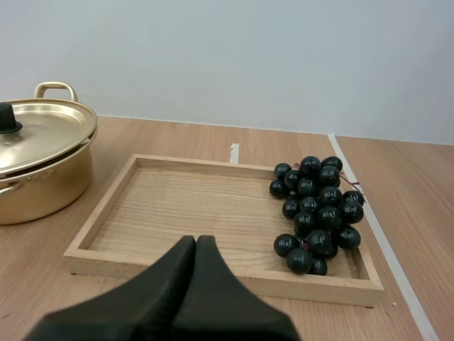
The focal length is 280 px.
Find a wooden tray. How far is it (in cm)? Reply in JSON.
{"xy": [161, 199], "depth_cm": 31.0}
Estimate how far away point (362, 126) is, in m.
0.467
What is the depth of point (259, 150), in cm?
42.5
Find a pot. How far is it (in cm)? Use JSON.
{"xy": [45, 145], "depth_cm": 26.8}
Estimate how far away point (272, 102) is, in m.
0.455
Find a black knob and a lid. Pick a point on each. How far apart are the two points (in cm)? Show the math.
Black knob: at (8, 123), depth ≈ 27.3 cm
Lid: at (41, 128), depth ≈ 29.1 cm
Offset in the image plane ≈ 2.1 cm
Depth offset = 29.1 - 27.3 = 1.8 cm
Total distance = √(offset in the image plane² + depth offset²) = √(2.1² + 1.8²) = 2.8 cm
